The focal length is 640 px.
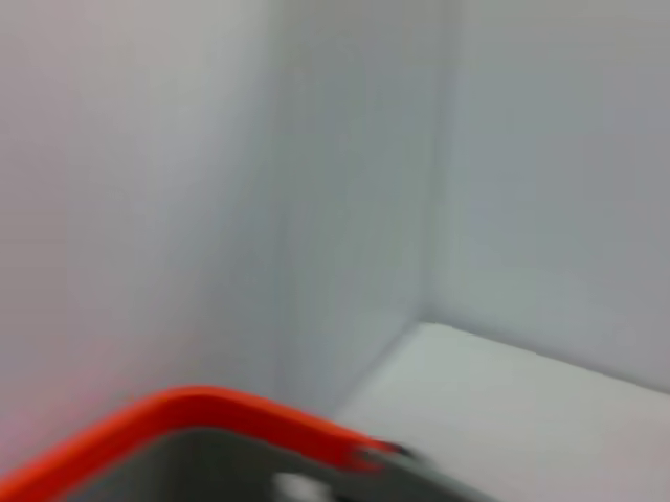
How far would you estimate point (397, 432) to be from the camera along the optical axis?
668mm

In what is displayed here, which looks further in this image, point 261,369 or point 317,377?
point 317,377

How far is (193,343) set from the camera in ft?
1.544

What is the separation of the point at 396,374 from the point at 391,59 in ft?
1.196

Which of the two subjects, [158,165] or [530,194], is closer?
[158,165]

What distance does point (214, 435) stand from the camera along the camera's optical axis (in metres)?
0.389

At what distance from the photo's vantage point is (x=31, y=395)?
13.85 inches

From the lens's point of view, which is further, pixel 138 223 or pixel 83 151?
pixel 138 223

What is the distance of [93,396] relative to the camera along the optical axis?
0.392 meters

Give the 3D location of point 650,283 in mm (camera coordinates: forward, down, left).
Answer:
(728, 33, -364)

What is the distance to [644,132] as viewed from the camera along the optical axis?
0.683 m

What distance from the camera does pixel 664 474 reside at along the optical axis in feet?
2.083

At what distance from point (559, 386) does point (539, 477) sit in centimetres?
17.5

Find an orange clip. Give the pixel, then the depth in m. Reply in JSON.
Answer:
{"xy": [210, 419], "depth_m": 0.391}

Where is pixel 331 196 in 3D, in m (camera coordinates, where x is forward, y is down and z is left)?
(0.623, -0.058, -0.003)

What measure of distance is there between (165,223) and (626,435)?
54.7cm

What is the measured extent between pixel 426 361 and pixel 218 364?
366mm

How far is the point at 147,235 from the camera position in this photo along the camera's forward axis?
0.407 meters
